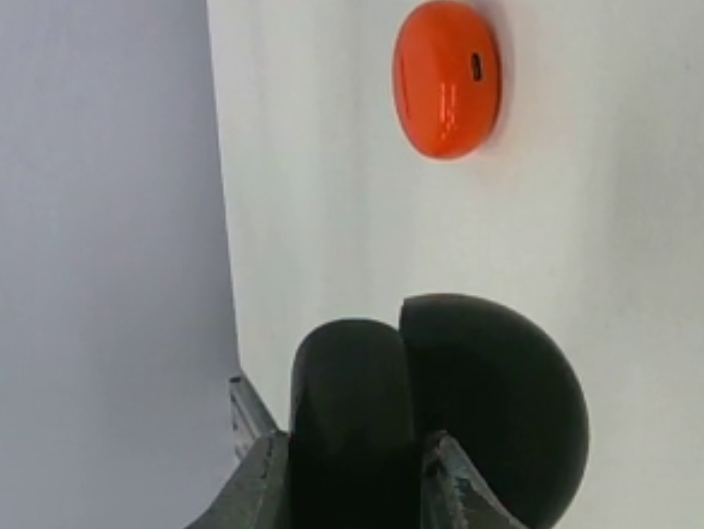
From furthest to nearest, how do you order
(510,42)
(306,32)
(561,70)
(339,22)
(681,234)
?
(306,32), (339,22), (510,42), (561,70), (681,234)

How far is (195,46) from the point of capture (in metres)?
0.773

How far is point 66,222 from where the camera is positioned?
2.556 ft

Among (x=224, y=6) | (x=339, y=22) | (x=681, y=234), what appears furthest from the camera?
(x=224, y=6)

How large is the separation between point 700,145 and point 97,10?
0.627 metres

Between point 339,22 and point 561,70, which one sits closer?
point 561,70

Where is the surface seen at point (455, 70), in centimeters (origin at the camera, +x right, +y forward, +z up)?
(3.1, 28.4, 5.7)

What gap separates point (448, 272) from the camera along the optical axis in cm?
34.5

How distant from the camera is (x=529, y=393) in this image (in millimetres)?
149

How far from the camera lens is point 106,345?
819 millimetres

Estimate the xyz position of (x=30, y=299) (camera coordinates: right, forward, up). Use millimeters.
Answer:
(-268, 787, -30)

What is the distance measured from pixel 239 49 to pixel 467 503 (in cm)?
56.2

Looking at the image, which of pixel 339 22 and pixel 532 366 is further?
pixel 339 22

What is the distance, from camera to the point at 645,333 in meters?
0.231

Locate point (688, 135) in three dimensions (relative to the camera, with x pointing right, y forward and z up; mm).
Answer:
(74, 207, 28)

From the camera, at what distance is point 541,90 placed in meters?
0.265

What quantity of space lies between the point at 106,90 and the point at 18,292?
0.596ft

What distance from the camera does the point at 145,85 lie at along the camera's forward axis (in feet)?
2.523

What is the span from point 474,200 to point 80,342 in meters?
0.573

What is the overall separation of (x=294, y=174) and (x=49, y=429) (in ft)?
1.369

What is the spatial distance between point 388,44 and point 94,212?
1.541 feet

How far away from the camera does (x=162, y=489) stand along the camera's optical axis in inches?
34.46

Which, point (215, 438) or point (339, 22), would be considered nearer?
point (339, 22)
